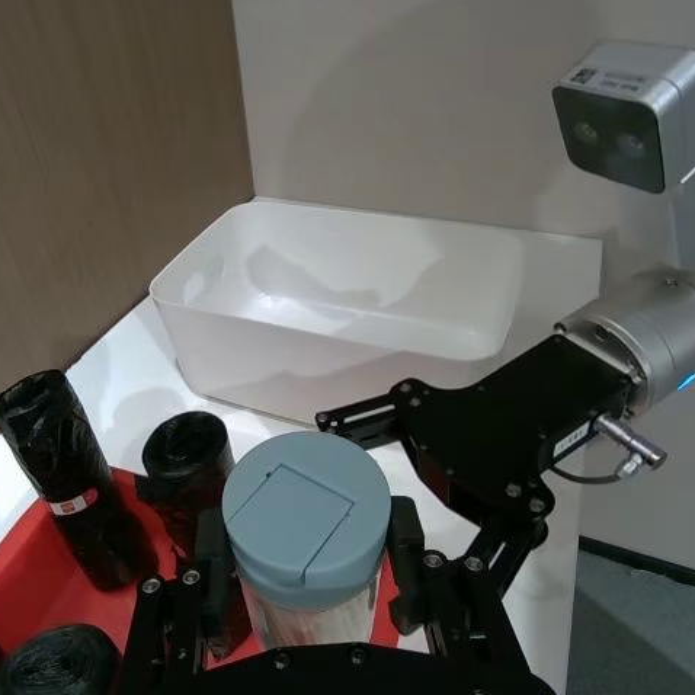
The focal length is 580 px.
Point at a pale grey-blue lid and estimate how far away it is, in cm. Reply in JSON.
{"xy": [306, 505], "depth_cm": 17.2}
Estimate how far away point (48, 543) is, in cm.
38.9
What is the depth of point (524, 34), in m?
0.610
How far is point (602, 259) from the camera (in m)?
0.673
